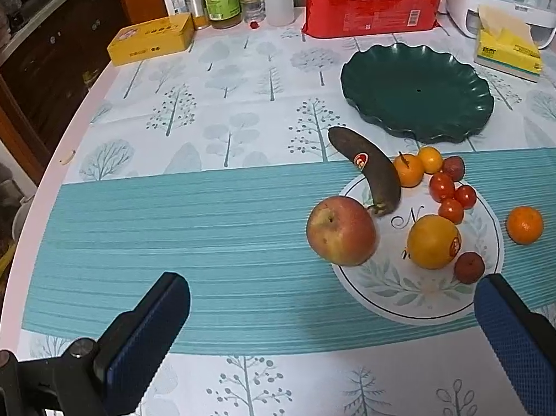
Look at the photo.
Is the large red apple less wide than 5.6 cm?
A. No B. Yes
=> A
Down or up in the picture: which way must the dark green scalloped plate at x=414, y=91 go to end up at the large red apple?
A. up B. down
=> B
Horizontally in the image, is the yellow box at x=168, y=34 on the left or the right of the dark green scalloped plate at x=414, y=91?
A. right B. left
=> B
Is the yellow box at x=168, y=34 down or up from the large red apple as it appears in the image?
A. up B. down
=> A
